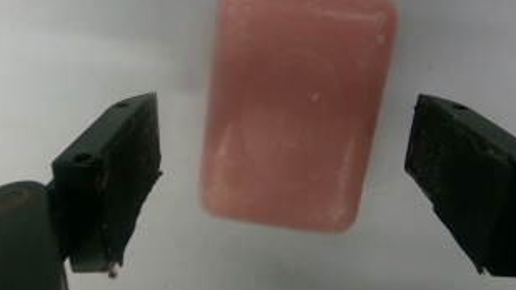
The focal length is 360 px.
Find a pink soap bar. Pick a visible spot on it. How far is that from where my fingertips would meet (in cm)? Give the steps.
Where the fingertips would meet: at (275, 129), depth ~ 11.2 cm
Pink soap bar: at (298, 102), depth ~ 10.5 cm
Ahead = object depth - fingertip depth = 10.5 - 11.2 = -0.7 cm
Right of the fingertips ~ 0.6 cm
Down from the fingertips ~ -0.8 cm
Total distance = sqrt(ahead**2 + right**2 + down**2) = sqrt((-0.7)**2 + 0.6**2 + (-0.8)**2) = 1.2 cm
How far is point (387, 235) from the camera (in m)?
0.149
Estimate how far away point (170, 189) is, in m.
0.148
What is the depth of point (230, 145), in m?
0.111
